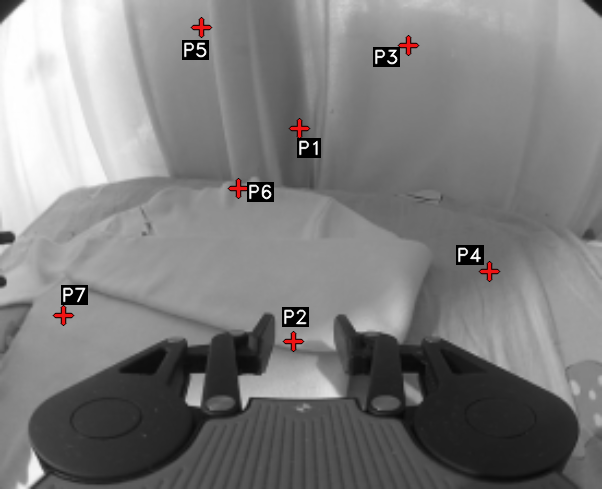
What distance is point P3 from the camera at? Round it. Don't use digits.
twenty-eight centimetres
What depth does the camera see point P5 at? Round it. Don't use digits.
twenty-eight centimetres
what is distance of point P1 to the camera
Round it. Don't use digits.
thirty-nine centimetres
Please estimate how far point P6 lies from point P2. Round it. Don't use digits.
twenty-four centimetres
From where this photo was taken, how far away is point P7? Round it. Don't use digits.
twenty-two centimetres
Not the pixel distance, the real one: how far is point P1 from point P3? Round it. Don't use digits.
twenty centimetres
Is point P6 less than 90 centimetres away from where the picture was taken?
yes
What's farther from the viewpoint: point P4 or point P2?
point P4
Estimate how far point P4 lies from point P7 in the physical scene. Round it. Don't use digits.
forty-four centimetres
